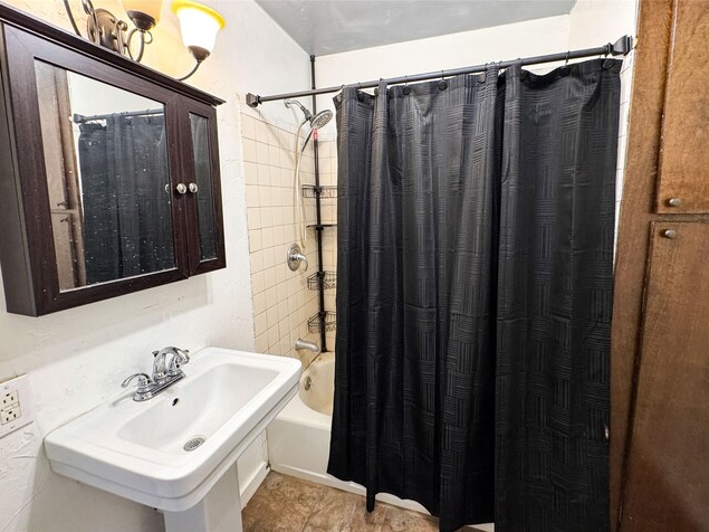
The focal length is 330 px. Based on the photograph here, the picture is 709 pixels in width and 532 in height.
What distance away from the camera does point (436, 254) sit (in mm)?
1387

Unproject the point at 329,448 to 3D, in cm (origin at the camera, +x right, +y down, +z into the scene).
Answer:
(-12, 91, 164)

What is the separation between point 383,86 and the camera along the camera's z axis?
1342mm

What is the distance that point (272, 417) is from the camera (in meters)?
1.03

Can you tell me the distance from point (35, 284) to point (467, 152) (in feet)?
4.50

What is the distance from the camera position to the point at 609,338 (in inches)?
47.9

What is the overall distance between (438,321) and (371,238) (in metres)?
0.46

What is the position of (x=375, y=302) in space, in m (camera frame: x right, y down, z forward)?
(0.09, 0.16, 1.42)

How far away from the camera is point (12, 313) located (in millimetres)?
763

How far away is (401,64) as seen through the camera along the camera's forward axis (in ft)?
6.90

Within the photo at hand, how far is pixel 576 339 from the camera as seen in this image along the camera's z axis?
1270 mm

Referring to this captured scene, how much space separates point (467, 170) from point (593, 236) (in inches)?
20.7

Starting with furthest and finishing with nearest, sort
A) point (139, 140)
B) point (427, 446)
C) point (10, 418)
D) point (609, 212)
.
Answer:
point (427, 446), point (609, 212), point (139, 140), point (10, 418)

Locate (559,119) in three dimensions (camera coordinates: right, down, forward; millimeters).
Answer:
(768, -549, 1220)

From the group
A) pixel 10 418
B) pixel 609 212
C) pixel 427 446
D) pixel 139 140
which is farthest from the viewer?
pixel 427 446

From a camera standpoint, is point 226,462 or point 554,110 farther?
point 554,110

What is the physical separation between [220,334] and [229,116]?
0.97m

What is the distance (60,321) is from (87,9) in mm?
816

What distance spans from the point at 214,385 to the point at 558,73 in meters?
1.71

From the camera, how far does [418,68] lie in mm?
2079

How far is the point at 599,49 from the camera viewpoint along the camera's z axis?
1.15 metres

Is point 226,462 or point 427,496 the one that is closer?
point 226,462
